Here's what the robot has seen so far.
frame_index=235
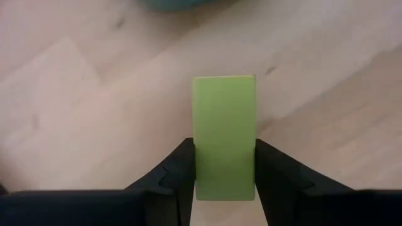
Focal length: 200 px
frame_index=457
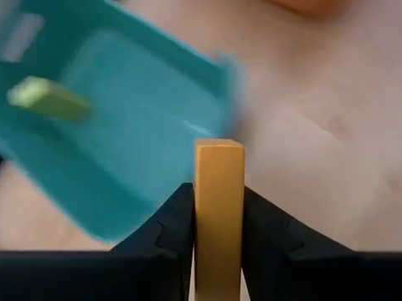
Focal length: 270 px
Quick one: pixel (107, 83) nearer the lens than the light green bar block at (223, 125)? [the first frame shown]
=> No
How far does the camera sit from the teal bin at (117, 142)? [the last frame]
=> I'd estimate 10.2 in.
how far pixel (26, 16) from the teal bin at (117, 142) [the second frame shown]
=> I'd say 5.1 in.
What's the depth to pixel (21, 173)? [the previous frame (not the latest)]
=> I'd say 6.3 in.
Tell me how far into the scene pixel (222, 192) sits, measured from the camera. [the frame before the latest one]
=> The depth is 3.8 in.
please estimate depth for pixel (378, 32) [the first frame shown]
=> I'd say 6.2 in.
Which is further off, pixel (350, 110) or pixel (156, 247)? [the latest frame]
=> Probably pixel (350, 110).
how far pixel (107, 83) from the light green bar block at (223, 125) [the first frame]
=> roughly 4.2 in
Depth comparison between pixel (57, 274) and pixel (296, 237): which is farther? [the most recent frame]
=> It's pixel (296, 237).
